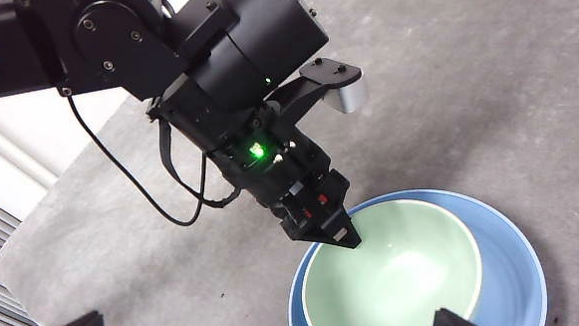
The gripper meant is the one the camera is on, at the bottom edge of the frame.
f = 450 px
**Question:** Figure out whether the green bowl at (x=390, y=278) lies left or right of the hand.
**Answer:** right

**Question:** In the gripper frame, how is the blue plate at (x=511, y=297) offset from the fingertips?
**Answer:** right: 183mm, then down: 108mm, then forward: 190mm

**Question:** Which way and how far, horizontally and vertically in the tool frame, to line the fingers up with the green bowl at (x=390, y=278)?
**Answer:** right: 104mm, then down: 117mm

